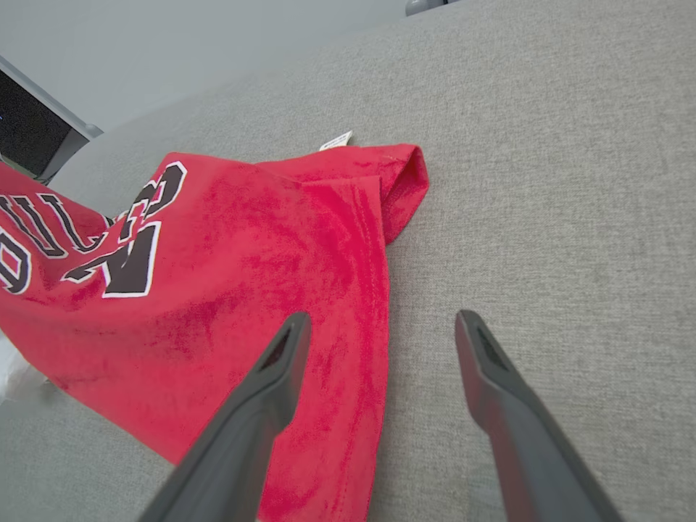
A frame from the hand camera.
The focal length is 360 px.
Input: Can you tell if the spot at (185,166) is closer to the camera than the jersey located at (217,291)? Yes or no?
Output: No.
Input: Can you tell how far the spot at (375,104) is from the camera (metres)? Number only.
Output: 0.255
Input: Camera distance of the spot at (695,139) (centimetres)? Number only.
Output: 13.7
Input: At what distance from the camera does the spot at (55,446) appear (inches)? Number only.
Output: 9.7
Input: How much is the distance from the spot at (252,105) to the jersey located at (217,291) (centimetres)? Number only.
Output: 23.8
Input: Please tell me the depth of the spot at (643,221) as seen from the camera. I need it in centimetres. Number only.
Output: 13.2
